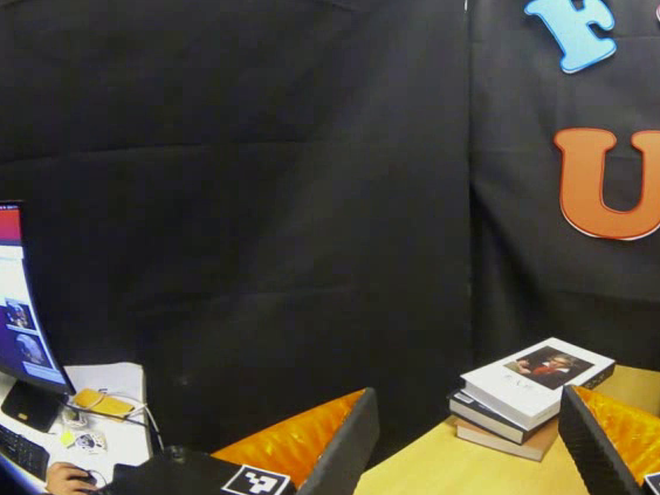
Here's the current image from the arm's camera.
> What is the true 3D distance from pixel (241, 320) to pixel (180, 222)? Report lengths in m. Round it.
0.23 m
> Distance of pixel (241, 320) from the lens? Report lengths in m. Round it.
0.71 m
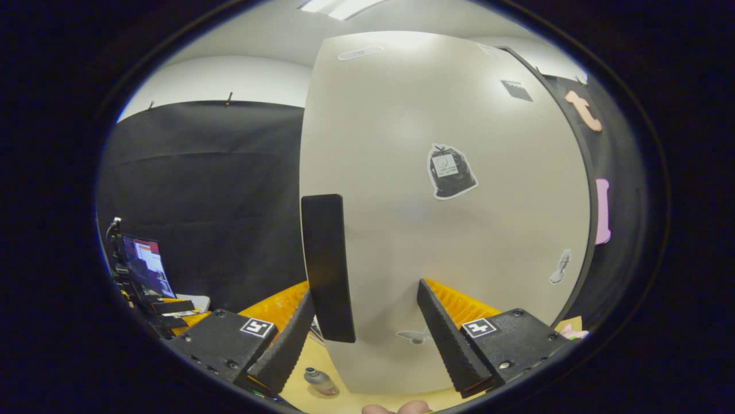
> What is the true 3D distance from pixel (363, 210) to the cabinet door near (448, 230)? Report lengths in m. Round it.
0.07 m
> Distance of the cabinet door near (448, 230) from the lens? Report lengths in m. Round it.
0.14 m
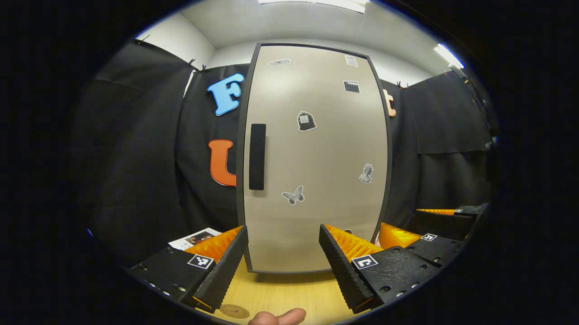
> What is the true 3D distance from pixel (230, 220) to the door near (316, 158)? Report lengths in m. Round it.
0.71 m
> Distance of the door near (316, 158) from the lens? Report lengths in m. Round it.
0.30 m
